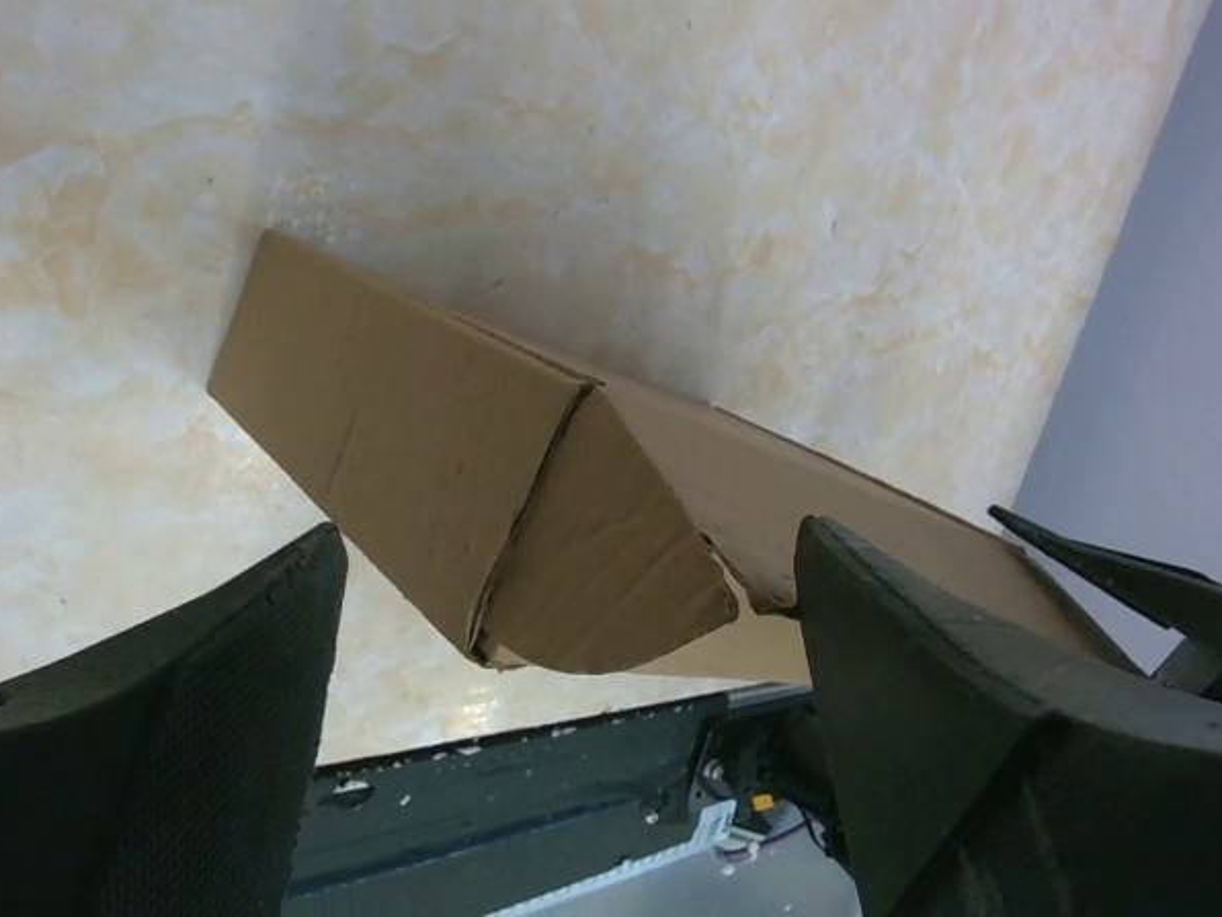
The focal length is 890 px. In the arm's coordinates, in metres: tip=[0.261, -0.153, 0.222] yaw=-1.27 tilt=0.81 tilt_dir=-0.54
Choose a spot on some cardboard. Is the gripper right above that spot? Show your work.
Cardboard: at (575, 507)
Where the gripper would land: (199, 305)
Error right in the image ≈ 0.017 m
Error up in the image ≈ -0.007 m
Image right, in the arm's axes = (cos(yaw), sin(yaw)) = (cos(-1.27), sin(-1.27)) = (0.296, -0.955)
Image up, in the arm's axes = (-sin(yaw), cos(yaw)) = (0.955, 0.296)
Move = error right × image right + error up × image up = 0.017 × (0.296, -0.955) + (-0.007) × (0.955, 0.296) = (-0.002, -0.018) m
Goal = tip + move = (0.261, -0.153) + (-0.002, -0.018) = (0.259, -0.171) m
Distance to move = √((-0.002)² + (-0.018)²) = 0.018 m
Lined up (within 0.02 m)? 0.018 < 0.02, so yes
